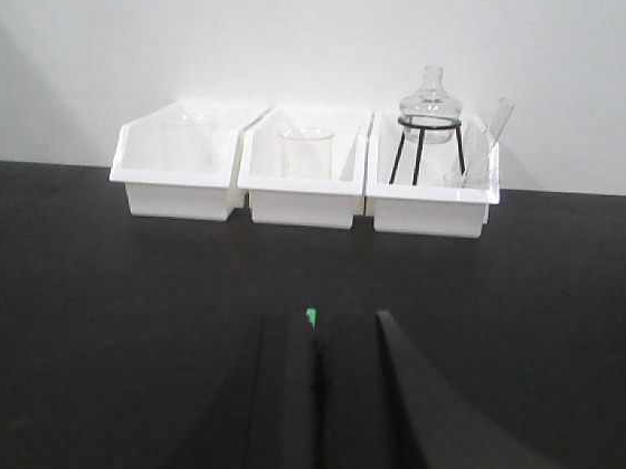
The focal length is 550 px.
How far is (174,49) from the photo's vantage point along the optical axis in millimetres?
845

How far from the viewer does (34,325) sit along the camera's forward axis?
48.5 centimetres

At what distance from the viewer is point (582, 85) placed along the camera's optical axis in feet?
2.579

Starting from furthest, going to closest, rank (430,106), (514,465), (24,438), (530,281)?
(430,106) > (530,281) > (24,438) > (514,465)

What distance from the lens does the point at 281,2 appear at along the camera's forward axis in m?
0.797

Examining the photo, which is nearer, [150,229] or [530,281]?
[530,281]

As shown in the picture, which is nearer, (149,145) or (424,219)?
(424,219)

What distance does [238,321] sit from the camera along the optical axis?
0.493 meters

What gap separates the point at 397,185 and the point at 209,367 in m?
0.319

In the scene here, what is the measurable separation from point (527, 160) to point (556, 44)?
0.565ft

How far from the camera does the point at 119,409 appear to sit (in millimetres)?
389

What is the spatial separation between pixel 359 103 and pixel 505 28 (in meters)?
0.232

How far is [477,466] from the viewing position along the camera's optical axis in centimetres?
6.8

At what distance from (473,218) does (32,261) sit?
496 millimetres

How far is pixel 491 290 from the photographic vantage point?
0.549 meters

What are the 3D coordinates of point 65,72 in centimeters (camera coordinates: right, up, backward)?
(-39.7, 26.2, -88.2)

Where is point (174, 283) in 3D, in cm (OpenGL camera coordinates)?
(-13.8, -4.8, -55.7)

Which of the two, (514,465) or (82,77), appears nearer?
(514,465)

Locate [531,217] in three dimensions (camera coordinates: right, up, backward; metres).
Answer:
(0.293, 0.024, -0.739)

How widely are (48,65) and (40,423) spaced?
27.10 inches

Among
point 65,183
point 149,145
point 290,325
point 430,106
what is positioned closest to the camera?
point 290,325

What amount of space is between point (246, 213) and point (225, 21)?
1.011ft

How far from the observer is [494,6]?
760 millimetres
